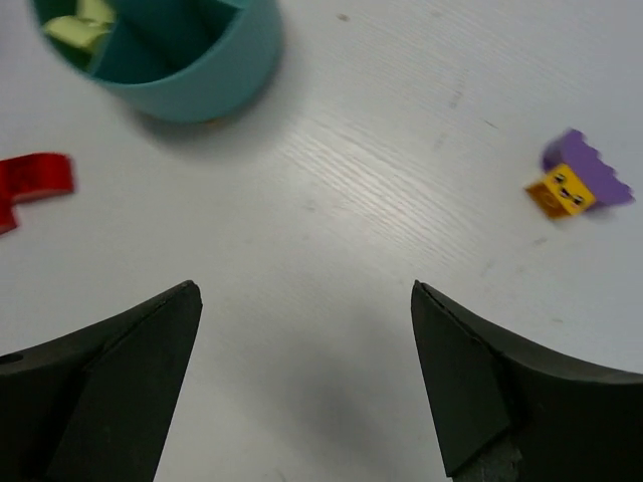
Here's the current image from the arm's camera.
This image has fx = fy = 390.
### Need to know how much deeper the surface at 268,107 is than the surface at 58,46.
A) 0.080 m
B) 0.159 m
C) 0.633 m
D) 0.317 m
A) 0.080 m

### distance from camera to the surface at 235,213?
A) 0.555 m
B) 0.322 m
B) 0.322 m

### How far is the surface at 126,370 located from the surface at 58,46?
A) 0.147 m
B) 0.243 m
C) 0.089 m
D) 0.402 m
B) 0.243 m

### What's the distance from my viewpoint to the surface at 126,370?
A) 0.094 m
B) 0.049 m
A) 0.094 m

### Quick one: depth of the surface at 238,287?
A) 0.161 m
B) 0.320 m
B) 0.320 m

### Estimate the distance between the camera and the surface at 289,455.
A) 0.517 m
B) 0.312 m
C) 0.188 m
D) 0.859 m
B) 0.312 m

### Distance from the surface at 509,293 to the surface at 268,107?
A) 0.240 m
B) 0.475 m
A) 0.240 m

